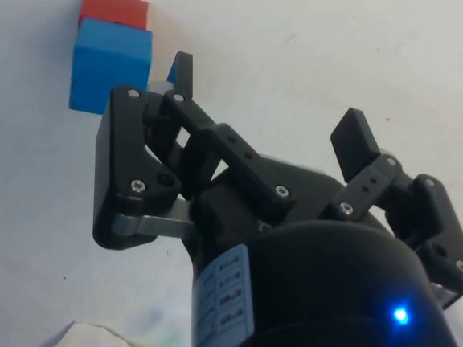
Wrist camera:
The location of the red cube at (103, 6): how do I move the blue cube at (112, 51) there, using the camera's left/right, up/down and forward/back? Use inches. Positive means right and up and forward.
Answer: [-0.6, 1.8, 1.9]
Is the blue cube at (112, 51) too wide to grasp if the fingers open to 0.9 inches?
Answer: yes
